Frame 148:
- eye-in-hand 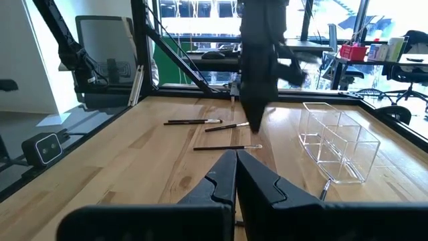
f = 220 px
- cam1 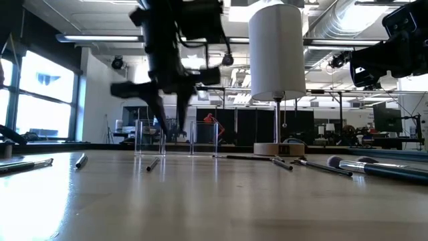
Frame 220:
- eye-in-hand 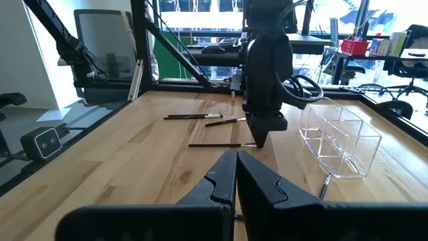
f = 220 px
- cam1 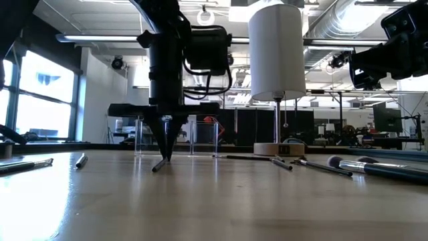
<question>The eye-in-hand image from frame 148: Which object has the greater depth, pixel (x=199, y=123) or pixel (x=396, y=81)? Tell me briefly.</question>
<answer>That's pixel (x=396, y=81).</answer>
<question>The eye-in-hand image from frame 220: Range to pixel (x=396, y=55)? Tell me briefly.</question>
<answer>About 6.8 ft.</answer>
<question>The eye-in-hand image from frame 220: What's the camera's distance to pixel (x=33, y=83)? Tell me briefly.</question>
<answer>That's 8.1 ft.</answer>
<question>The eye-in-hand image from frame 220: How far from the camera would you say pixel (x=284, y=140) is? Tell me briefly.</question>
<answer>Maybe 1.5 ft.</answer>
